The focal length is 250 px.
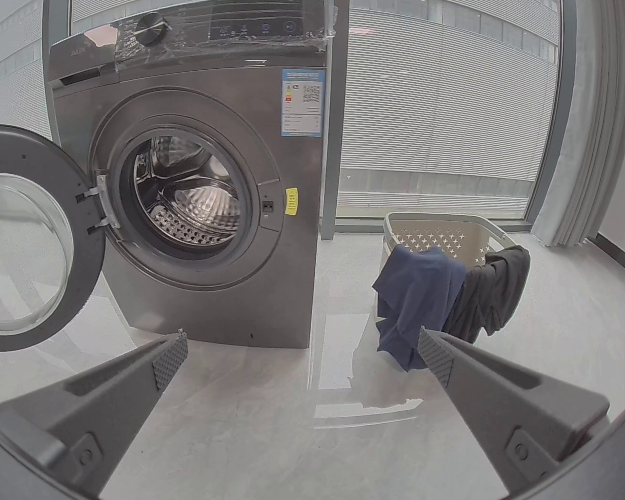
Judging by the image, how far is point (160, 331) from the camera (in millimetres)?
687

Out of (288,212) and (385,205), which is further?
(385,205)

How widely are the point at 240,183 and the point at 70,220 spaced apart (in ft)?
1.23

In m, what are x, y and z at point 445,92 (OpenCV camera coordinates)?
(0.686, -0.766, 1.003)

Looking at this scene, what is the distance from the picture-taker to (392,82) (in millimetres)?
974

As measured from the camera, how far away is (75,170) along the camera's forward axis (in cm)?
34.7

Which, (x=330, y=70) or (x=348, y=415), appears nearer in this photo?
(x=348, y=415)

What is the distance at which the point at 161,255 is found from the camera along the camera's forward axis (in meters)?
0.53

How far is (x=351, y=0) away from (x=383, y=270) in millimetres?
1142

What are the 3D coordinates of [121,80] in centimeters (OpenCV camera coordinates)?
(-34.1, -29.2, 29.8)

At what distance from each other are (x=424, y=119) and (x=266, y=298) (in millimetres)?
1134

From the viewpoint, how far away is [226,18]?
10.34 inches

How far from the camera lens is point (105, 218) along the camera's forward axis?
0.45 m

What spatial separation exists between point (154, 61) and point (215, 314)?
58.4 cm

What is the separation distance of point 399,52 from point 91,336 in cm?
169.7

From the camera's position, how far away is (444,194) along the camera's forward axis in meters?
1.33

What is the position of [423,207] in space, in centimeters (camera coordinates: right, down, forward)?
(65.0, -23.5, 136.2)

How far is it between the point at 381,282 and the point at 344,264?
1.595 feet

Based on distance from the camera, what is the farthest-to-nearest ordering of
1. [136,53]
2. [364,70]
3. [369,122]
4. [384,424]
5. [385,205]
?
[385,205]
[369,122]
[364,70]
[384,424]
[136,53]

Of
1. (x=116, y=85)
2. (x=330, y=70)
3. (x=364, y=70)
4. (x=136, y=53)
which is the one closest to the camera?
(x=136, y=53)

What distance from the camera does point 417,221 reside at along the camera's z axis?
0.75 m

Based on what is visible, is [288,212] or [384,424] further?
[384,424]

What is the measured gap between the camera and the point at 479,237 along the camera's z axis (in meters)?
0.74
